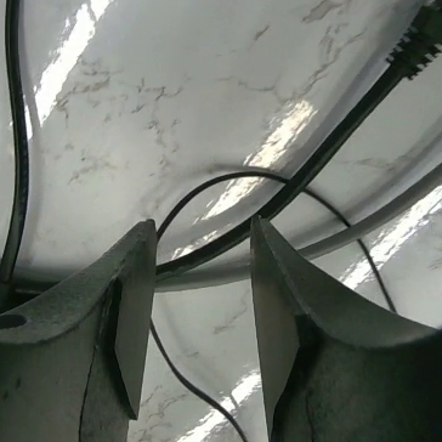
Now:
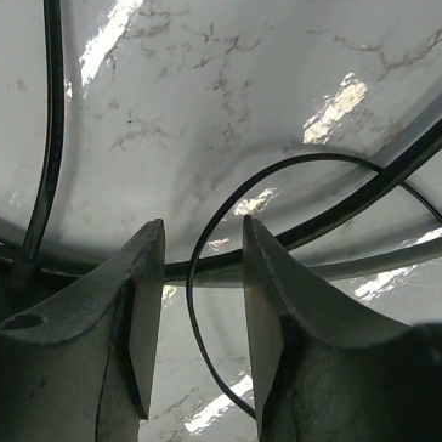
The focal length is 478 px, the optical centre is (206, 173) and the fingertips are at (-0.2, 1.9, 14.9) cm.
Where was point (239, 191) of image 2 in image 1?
[177, 208]
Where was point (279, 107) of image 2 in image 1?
[202, 139]
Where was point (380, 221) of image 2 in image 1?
[293, 223]
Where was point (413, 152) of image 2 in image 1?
[309, 165]
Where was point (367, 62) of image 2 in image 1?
[266, 99]
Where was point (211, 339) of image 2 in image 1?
[168, 338]
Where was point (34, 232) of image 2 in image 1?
[9, 255]
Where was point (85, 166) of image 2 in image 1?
[48, 199]
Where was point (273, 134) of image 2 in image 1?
[200, 160]
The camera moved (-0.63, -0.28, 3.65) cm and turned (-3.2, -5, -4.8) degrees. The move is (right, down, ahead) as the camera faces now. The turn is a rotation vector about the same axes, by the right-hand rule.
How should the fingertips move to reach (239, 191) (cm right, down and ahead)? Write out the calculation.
Match in image 1: (177, 208)
Lens distortion: small
Without the rotation = (177, 208) rotated by (3.2, 5, 4.8) degrees = (217, 180)
Shift in x = 217 - 239 = -22 px
Pixels from centre = 217 - 206 = 11 px
Depth = (focal length · move right - pixels from centre · move ahead) / shift = (478 · (-0.63) - 11 · 3.65) / (-22) = (-301.14 - 40.15) / (-22) = -341.29 / (-22) = 15.5 cm
Right of the camera = (x - centre x) · depth / focal length = (239 - 206) · 15.5 / 478 = 1.1 cm
Down from the camera = (y - centre y) · depth / focal length = (191 - 173) · 15.5 / 478 = 0.6 cm
Offset = (right, down, depth) - fingertips = (1.1, 0.6, 15.5) - (-0.2, 1.9, 14.9) = (1.3, -1.3, 0.6) cm
Would closing now pinch that exact spot? maybe
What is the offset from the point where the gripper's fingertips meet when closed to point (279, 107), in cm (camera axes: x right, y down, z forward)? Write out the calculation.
Match in image 1: (202, 139)
Lens distortion: small
Without the rotation = (202, 139) rotated by (3.2, 5, 4.8) degrees = (248, 113)
Shift in x = 248 - 279 = -31 px
Pixels from centre = 248 - 206 = 42 px
Depth = (focal length · move right - pixels from centre · move ahead) / shift = (478 · (-0.63) - 42 · 3.65) / (-31) = (-301.14 - 153.3) / (-31) = -454.44 / (-31) = 14.7 cm
Right of the camera = (x - centre x) · depth / focal length = (279 - 206) · 14.7 / 478 = 2.2 cm
Down from the camera = (y - centre y) · depth / focal length = (107 - 173) · 14.7 / 478 = -2.0 cm
Offset = (right, down, depth) - fingertips = (2.2, -2.0, 14.7) - (-0.2, 1.9, 14.9) = (2.4, -3.9, -0.2) cm
Would closing now pinch that exact spot? no
